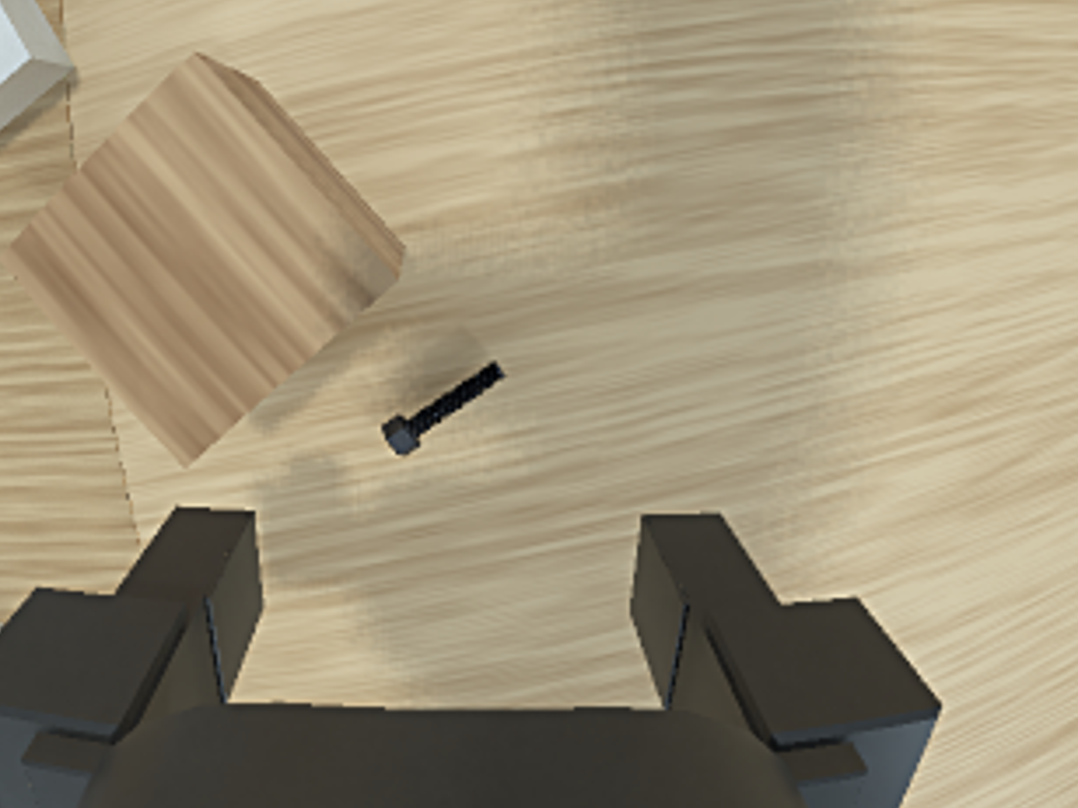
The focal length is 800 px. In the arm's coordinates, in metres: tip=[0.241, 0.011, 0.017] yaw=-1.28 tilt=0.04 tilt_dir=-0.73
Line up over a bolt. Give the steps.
Bolt: at (439, 410)
Spot straight below the gripper: (438, 427)
Error right in the image ≈ 0.000 m
Error up in the image ≈ 0.007 m
Image right, in the arm's axes = (cos(yaw), sin(yaw)) = (cos(-1.28), sin(-1.28)) = (0.287, -0.958)
Image up, in the arm's axes = (-sin(yaw), cos(yaw)) = (0.958, 0.287)
Move = error right × image right + error up × image up = 0.000 × (0.287, -0.958) + 0.007 × (0.958, 0.287) = (0.007, 0.002) m
Target = tip + move = (0.241, 0.011) + (0.007, 0.002) = (0.248, 0.013) m
Distance to move = √(0.007² + 0.002²) = 0.007 m
Already lined up (within 0.02 m)? 0.007 < 0.02, so yes
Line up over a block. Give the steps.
Block: at (204, 253)
Spot straight below the gripper: (438, 427)
Error right in the image ≈ -0.045 m
Error up in the image ≈ 0.054 m
Image right, in the arm's axes = (cos(yaw), sin(yaw)) = (cos(-1.28), sin(-1.28)) = (0.287, -0.958)
Image up, in the arm's axes = (-sin(yaw), cos(yaw)) = (0.958, 0.287)
Move = error right × image right + error up × image up = -0.045 × (0.287, -0.958) + 0.054 × (0.958, 0.287) = (0.039, 0.059) m
Target = tip + move = (0.241, 0.011) + (0.039, 0.059) = (0.280, 0.070) m
Distance to move = √(0.039² + 0.059²) = 0.071 m
Already lined up (within 0.02 m)? 0.071 ≥ 0.02, so no
